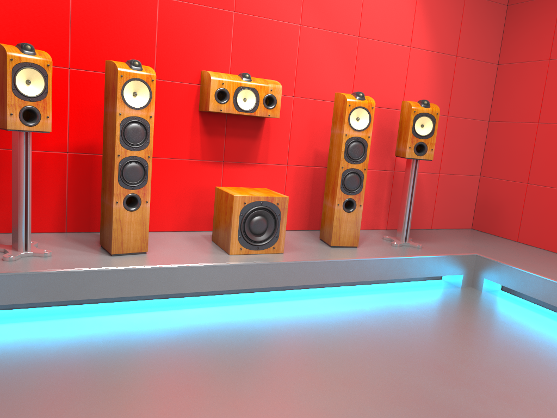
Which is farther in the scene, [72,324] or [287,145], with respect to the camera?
[287,145]

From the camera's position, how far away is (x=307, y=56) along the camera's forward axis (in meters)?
3.50

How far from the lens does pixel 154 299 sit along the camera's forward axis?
2728mm

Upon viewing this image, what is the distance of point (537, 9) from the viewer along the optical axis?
3957 mm

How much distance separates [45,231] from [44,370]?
1.30 m

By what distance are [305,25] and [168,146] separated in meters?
1.31

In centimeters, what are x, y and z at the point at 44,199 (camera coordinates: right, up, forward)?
(-142, 6, 294)

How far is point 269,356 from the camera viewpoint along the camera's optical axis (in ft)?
7.14

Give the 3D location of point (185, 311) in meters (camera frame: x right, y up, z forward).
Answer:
(-0.50, -0.55, 2.61)

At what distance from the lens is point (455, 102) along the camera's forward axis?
13.7 ft

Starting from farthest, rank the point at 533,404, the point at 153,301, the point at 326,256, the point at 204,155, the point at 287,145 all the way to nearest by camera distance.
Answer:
the point at 287,145 → the point at 204,155 → the point at 326,256 → the point at 153,301 → the point at 533,404

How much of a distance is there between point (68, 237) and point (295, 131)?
1.71m

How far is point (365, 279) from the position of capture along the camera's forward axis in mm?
3105

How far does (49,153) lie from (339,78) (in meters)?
2.09

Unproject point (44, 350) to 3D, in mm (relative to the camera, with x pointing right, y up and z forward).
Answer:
(-989, -600, 2043)

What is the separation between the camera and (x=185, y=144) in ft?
10.6

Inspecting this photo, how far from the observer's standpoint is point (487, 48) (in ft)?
13.8

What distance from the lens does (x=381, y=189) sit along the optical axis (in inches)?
158

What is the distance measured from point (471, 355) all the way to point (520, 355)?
28 cm

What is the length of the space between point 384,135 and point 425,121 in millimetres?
559

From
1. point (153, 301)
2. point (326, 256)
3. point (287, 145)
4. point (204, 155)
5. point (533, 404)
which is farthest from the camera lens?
point (287, 145)

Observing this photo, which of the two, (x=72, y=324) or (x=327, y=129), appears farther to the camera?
(x=327, y=129)

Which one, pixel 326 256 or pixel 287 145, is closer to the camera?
pixel 326 256
